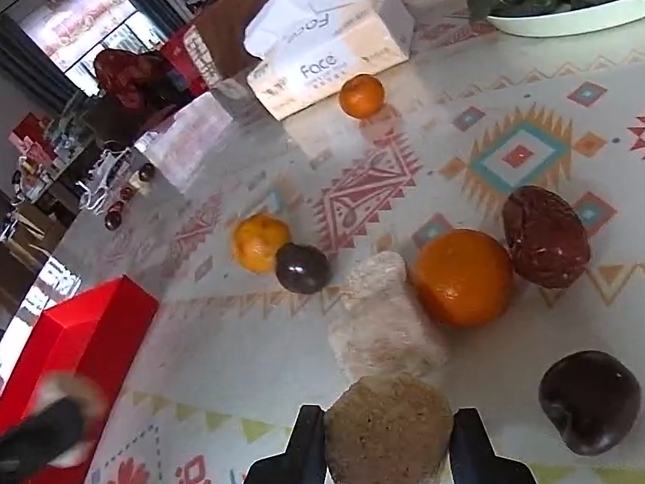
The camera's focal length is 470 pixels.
Prompt: In a top-to-bottom list of what's in the photo, would the dark plum at (592, 402) be placed ahead of the orange at (463, 277)?
Response: No.

Prompt: On a slide of this picture viewed from its reverse side, which way from the orange at (463, 277) is the dark plum at (592, 402), right or left?
Response: Left.

Prompt: After the dark plum at (592, 402) and the orange at (463, 277) trade places, the orange at (463, 277) ends up on which side of where it started in the image, right or left?
Response: Right.

